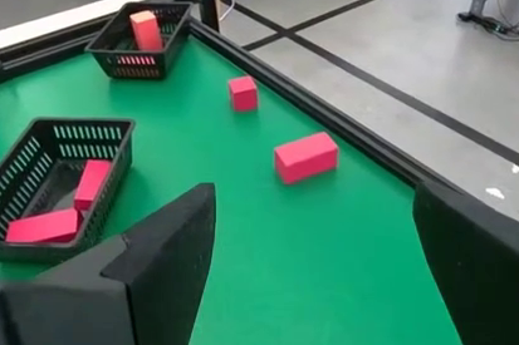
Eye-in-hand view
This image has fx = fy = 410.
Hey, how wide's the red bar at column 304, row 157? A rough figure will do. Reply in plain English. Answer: Around 42 mm, I'd say.
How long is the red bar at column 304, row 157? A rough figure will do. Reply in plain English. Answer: Maybe 68 mm.
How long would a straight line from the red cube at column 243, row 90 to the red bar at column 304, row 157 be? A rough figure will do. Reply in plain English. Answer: ~136 mm
